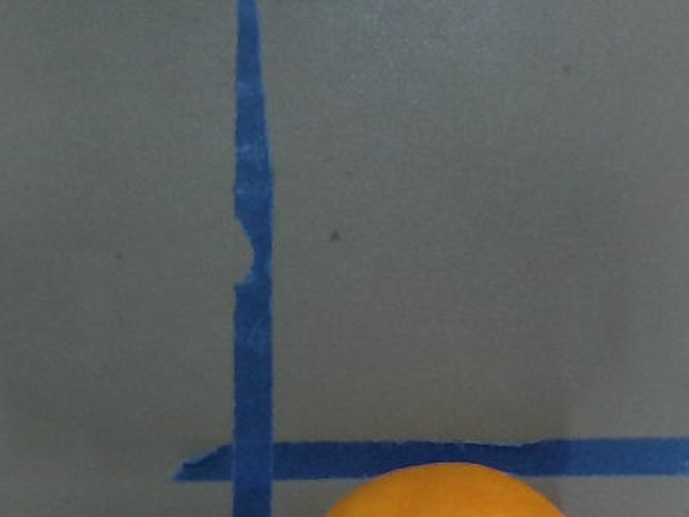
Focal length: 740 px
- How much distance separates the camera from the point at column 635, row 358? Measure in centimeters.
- 19 cm
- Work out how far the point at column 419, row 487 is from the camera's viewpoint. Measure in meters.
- 0.16 m
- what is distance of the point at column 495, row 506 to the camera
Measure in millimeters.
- 158 mm
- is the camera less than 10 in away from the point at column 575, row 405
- yes
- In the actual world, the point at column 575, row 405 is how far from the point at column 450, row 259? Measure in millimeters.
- 50 mm
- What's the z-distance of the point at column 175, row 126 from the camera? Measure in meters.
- 0.19 m
